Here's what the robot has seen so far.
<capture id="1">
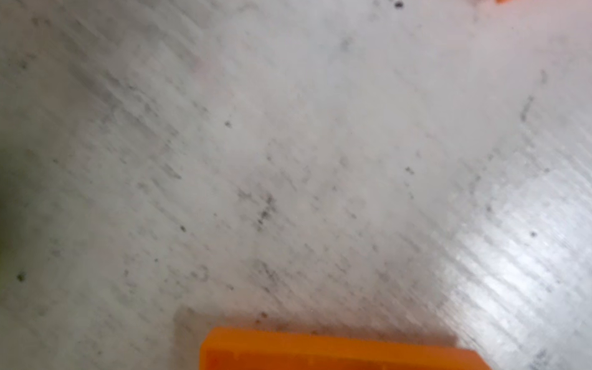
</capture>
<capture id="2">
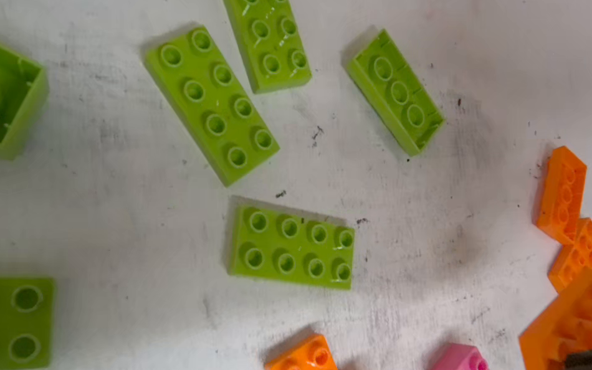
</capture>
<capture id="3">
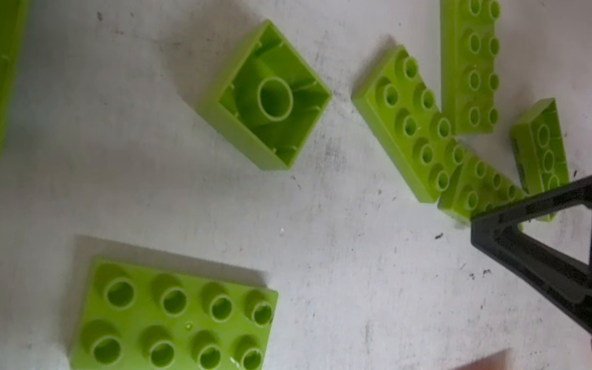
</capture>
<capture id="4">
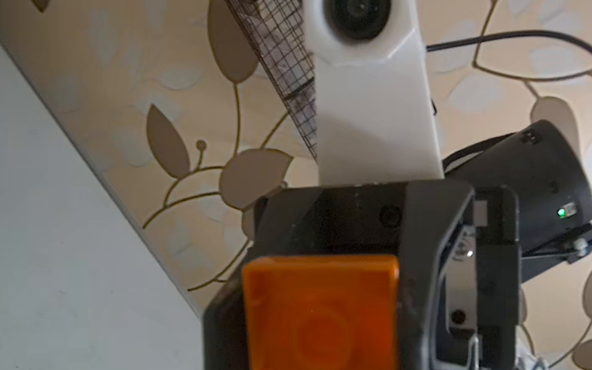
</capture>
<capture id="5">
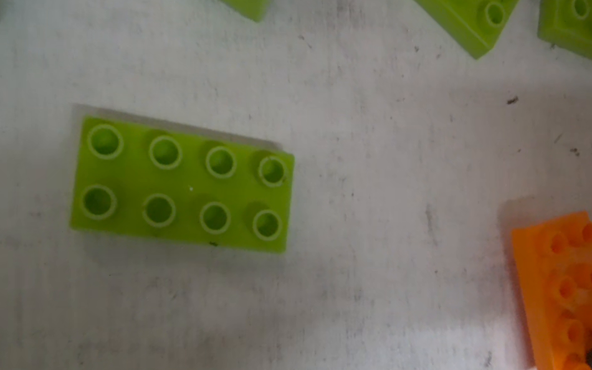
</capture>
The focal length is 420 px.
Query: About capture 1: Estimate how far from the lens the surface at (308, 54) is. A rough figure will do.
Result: Roughly 9 cm
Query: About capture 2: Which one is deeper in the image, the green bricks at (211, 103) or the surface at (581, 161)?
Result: The surface at (581, 161)
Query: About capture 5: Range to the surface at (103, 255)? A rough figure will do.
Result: Roughly 13 cm
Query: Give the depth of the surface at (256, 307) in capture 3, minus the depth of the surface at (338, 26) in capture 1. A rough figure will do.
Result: 5 cm
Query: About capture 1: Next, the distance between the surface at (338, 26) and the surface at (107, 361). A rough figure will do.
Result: Roughly 9 cm
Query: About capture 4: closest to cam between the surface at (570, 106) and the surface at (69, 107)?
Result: The surface at (570, 106)
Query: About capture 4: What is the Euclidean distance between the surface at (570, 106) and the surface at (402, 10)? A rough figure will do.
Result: Roughly 53 cm
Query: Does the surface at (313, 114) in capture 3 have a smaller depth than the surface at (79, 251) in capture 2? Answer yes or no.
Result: Yes
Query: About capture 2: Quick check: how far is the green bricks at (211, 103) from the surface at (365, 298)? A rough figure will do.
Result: Roughly 12 cm
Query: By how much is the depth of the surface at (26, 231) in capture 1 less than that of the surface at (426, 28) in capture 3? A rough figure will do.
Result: 11 cm
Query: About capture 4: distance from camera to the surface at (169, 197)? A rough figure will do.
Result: Roughly 71 cm
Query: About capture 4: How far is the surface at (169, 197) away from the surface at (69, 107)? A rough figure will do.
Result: Roughly 19 cm
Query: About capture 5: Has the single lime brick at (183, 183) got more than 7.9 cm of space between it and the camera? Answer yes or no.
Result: Yes
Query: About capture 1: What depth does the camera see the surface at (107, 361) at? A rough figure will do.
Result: Roughly 10 cm
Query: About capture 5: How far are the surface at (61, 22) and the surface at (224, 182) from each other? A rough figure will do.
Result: Roughly 7 cm
